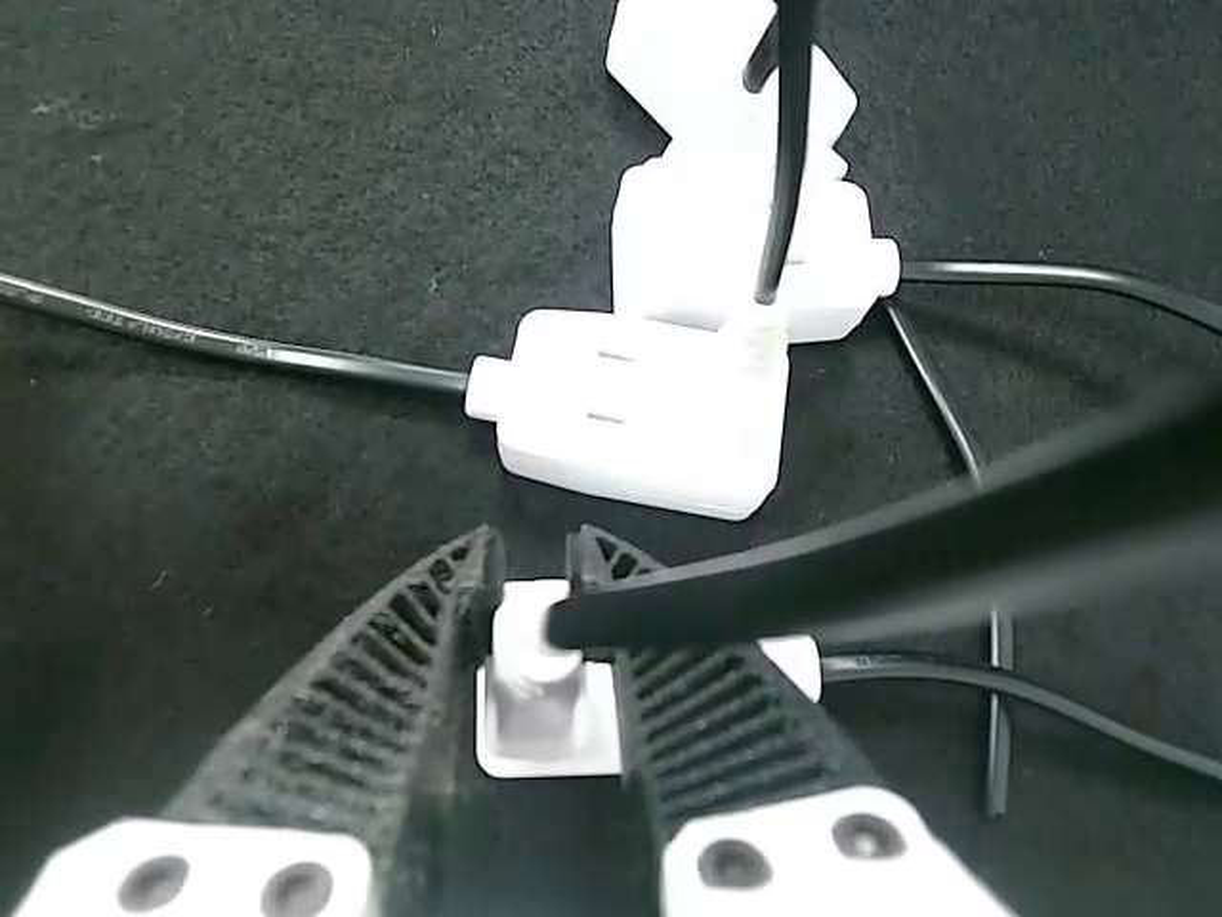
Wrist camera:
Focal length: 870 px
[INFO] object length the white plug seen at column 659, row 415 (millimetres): 57
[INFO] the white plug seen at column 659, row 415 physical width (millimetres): 33
